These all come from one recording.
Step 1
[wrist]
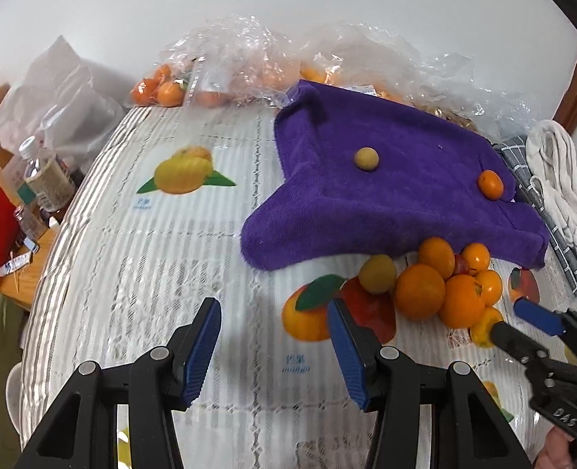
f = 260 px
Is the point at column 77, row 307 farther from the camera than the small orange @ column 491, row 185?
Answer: no
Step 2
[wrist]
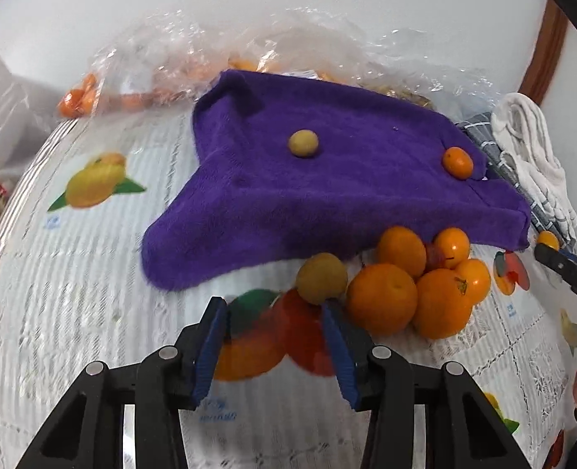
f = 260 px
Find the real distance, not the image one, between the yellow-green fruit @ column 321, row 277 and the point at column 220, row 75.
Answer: 18.1 centimeters
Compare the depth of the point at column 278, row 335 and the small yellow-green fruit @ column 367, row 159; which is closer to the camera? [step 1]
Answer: the point at column 278, row 335
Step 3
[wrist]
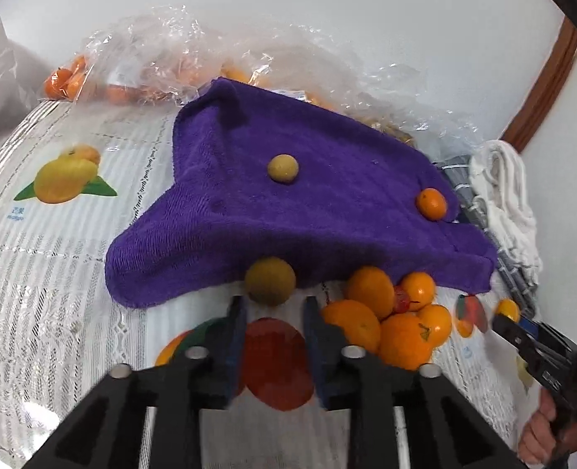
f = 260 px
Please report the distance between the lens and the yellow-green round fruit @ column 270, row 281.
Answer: 13.0 centimeters
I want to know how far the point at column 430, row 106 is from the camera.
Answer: 33.5 centimeters
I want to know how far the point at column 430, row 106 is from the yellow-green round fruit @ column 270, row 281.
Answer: 39.4 centimeters
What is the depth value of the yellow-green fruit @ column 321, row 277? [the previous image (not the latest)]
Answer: 12.5 centimeters
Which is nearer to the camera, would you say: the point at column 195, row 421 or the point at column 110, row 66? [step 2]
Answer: the point at column 195, row 421
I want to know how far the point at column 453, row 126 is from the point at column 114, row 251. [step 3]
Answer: 46.7 centimeters
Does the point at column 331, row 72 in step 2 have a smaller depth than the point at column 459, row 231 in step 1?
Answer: no
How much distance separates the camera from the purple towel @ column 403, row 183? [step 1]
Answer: 24.5 centimeters
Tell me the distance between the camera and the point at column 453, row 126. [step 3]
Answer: 33.5 centimeters
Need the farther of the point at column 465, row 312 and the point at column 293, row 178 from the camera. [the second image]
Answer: the point at column 293, row 178
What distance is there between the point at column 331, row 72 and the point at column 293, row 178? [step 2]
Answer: 21.5 centimeters
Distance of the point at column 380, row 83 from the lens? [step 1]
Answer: 31.6 centimeters
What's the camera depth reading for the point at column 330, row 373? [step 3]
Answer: 7.3 centimeters
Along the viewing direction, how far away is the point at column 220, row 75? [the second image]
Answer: 18.2 centimeters
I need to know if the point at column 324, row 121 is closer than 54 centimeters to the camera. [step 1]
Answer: yes
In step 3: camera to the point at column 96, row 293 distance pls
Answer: 10.4 centimeters
